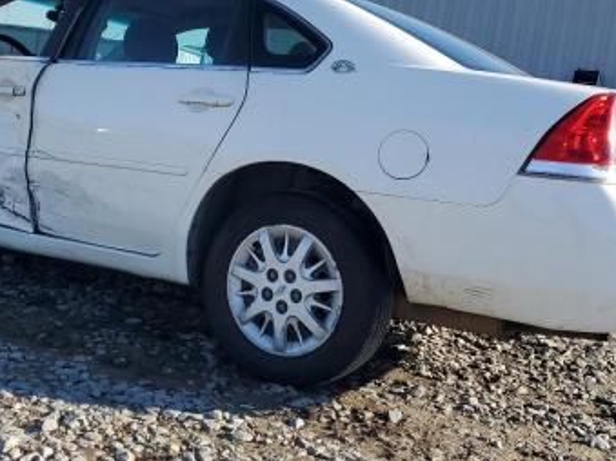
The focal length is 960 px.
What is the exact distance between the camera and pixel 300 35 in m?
3.72

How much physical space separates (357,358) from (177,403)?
67cm

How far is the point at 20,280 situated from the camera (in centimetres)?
468

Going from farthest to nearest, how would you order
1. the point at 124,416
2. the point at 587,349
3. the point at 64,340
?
1. the point at 587,349
2. the point at 64,340
3. the point at 124,416

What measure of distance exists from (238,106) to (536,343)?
1982 mm

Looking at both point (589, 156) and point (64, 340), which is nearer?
point (589, 156)

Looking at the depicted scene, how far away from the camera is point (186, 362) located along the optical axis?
387 centimetres

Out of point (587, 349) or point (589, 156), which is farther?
point (587, 349)

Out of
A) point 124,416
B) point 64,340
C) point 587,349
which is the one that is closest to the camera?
point 124,416

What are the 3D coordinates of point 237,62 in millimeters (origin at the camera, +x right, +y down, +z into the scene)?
(-283, -673, 3784)

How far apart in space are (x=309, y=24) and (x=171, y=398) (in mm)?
1522

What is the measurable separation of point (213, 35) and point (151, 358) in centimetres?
135

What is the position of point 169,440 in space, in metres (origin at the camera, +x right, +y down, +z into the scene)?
(-0.45, 0.67, 3.09)

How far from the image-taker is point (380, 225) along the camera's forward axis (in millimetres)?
3486

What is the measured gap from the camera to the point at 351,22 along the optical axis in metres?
3.68

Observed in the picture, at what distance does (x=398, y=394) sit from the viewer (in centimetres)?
377

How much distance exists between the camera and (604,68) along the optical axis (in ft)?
49.9

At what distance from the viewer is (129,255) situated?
12.9 feet

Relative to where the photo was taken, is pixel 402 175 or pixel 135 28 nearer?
pixel 402 175

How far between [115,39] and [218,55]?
1.86ft

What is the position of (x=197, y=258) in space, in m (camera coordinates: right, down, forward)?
(-0.45, 0.11, 3.86)

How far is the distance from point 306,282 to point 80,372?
3.01 feet

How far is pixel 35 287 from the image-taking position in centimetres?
459
